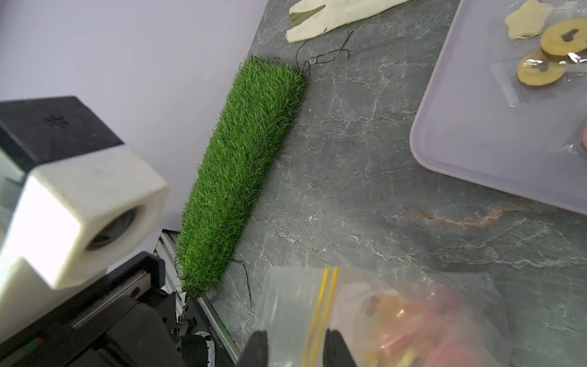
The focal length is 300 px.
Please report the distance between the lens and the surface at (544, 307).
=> 20.5 cm.
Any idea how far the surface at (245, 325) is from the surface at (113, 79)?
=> 44.9 cm.
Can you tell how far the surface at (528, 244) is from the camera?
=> 21.8 cm.
